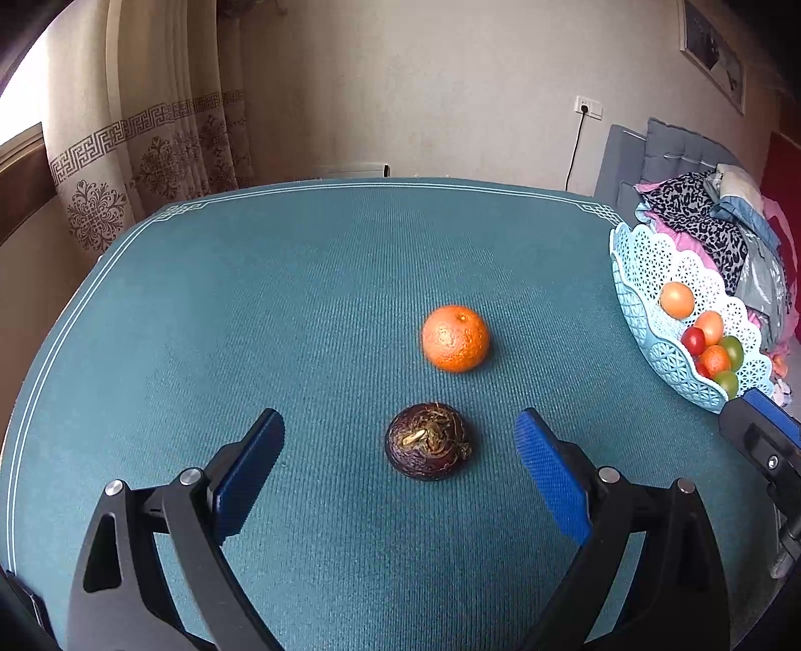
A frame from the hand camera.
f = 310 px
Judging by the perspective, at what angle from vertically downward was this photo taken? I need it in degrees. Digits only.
43

